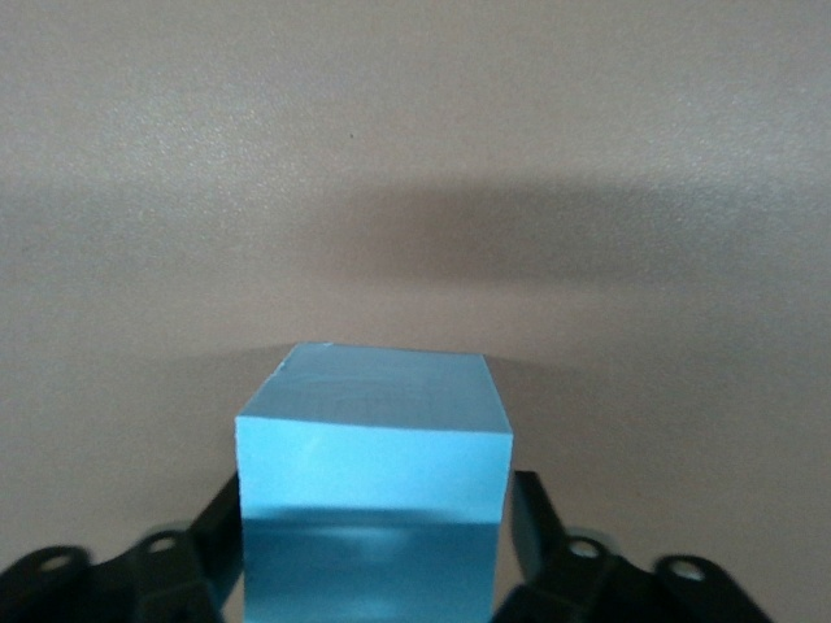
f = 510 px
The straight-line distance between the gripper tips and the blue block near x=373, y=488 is 6.1 cm.
